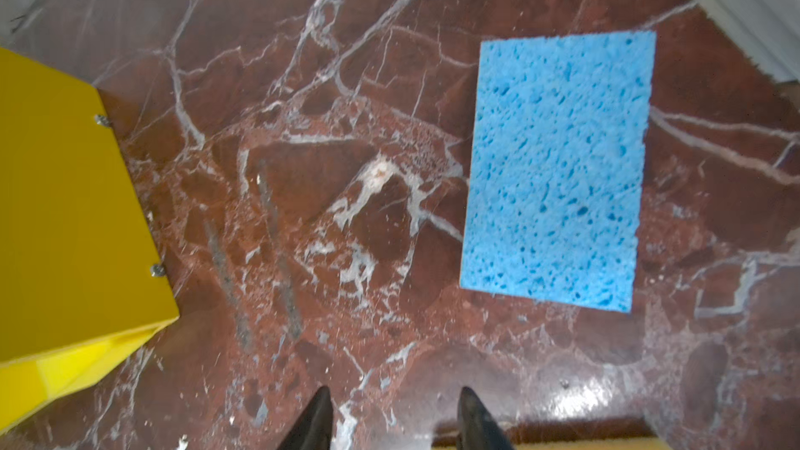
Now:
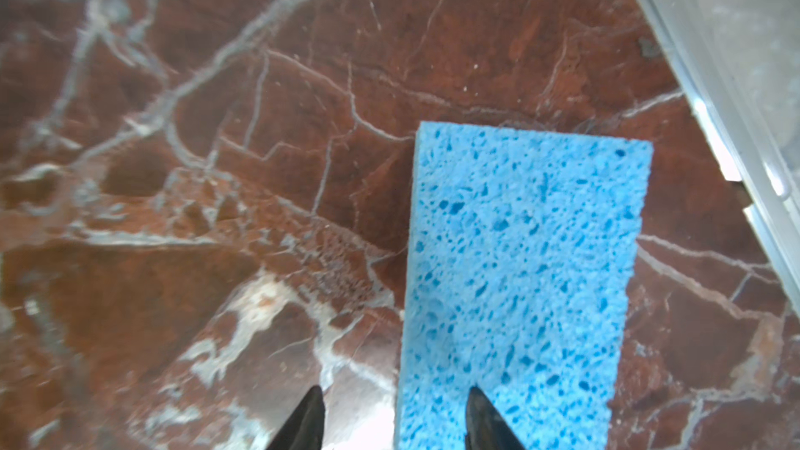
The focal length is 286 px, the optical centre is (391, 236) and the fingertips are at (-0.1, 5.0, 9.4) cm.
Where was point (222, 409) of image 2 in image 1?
[348, 246]
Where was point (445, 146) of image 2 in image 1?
[497, 53]
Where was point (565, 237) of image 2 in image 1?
[587, 103]
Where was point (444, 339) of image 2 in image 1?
[495, 179]
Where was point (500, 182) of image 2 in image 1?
[535, 71]
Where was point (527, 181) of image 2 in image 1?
[555, 69]
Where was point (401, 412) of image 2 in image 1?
[465, 232]
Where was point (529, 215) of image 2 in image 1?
[557, 91]
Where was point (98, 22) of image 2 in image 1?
[310, 27]
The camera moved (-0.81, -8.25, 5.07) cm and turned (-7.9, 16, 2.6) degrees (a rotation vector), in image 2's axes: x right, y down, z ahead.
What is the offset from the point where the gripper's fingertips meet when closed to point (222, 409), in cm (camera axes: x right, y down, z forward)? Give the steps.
Same point in image 1: (348, 246)
Lens distortion: small
With the camera's turn undone = (348, 246) rotated by (7.9, -16, -2.6) degrees = (259, 209)
Parallax in y = 209 - 409 = -200 px
Pixels from centre = 209 - 236 = -27 px
Depth = (focal length * move down - pixels from centre * move ahead) / parallax = (286 * (-8.25) - (-27) * 5.07) / (-200) = (-2359.5 - (-136.89)) / (-200) = -2222.61 / (-200) = 11.1 cm
Right of the camera ≈ -6.5 cm
Down from the camera ≈ 6.3 cm
From the fingertips = (right, down, depth) - fingertips = (-6.5, 6.3, 11.1) - (-0.1, 5.0, 9.4) = (-6.4, 1.3, 1.7) cm
Would the fingertips close on that exact spot? no
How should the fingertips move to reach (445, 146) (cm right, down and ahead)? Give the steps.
Same point in image 1: (497, 53)
Lens distortion: small, but non-square pixels can throw off triangulation
Depth ≈ 9.2 cm
Right of the camera ≈ 1.8 cm
Down from the camera ≈ -2.7 cm
From the fingertips = (right, down, depth) - fingertips = (1.8, -2.7, 9.2) - (-0.1, 5.0, 9.4) = (1.9, -7.7, -0.2) cm
Would the fingertips close on that exact spot? no
